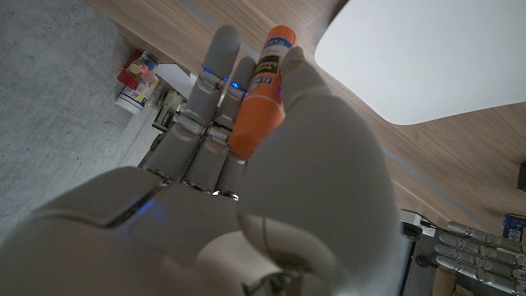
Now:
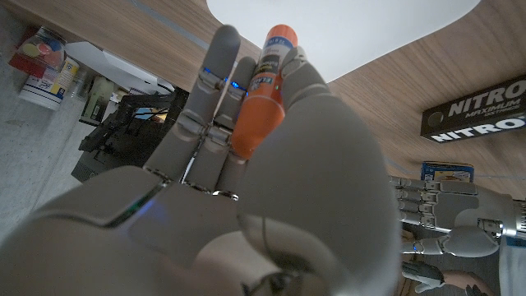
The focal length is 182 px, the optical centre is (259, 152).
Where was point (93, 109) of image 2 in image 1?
[164, 117]
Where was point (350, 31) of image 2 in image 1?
[454, 84]
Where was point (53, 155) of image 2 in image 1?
[124, 151]
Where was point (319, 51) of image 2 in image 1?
[411, 96]
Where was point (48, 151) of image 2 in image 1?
[121, 147]
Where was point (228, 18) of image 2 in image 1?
[328, 64]
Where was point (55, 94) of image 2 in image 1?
[140, 102]
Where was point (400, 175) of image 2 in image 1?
[470, 223]
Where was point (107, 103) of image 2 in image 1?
[174, 112]
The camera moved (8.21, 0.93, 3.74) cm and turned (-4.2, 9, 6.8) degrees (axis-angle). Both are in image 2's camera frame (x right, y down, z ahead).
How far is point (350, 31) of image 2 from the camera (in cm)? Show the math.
In image 1: (454, 84)
Lens distortion: small, but non-square pixels can throw off triangulation
Depth ≈ 20.6 cm
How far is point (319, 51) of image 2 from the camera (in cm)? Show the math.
In image 1: (411, 96)
Lens distortion: small, but non-square pixels can throw off triangulation
Depth ≈ 24.3 cm
